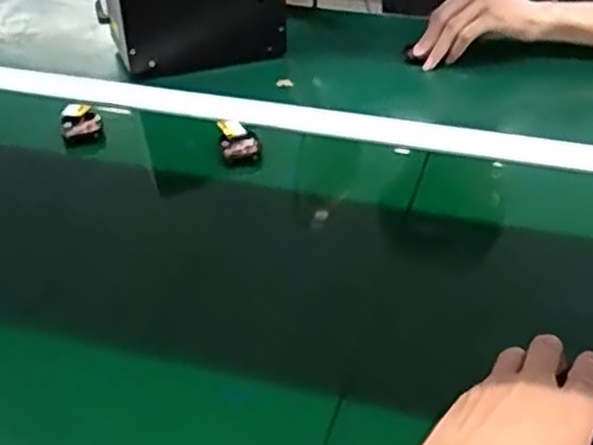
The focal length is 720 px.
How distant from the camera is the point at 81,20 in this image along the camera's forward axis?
3.044ft

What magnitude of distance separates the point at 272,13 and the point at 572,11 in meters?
0.339

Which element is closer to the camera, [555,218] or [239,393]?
[239,393]

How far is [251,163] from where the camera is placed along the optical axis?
0.657 metres

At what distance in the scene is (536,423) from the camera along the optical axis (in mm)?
329

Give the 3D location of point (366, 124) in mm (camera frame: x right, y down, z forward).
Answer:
(70, -94, 694)

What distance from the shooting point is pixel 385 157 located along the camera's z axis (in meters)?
0.905

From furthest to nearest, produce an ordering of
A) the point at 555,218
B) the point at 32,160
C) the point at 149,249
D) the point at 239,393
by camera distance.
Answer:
the point at 149,249, the point at 32,160, the point at 555,218, the point at 239,393

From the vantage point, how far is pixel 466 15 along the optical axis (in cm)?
78.9

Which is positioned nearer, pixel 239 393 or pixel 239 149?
pixel 239 393

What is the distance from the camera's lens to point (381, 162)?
904mm

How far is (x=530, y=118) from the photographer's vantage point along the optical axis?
81.5cm

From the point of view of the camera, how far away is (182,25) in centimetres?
79.3

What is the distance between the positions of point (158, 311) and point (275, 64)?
0.345 meters

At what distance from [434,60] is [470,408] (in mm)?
530

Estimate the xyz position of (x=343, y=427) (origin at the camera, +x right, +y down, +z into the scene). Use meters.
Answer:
(0.030, 0.123, 0.423)

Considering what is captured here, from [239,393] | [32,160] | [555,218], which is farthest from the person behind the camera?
[32,160]

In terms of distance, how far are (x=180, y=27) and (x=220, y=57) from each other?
55mm

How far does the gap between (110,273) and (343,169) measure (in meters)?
0.313

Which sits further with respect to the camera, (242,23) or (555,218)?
(242,23)

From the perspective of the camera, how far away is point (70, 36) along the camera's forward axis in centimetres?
92.0

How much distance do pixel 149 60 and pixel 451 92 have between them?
0.337 m

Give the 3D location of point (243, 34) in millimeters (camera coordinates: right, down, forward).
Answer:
(-57, -209, 818)
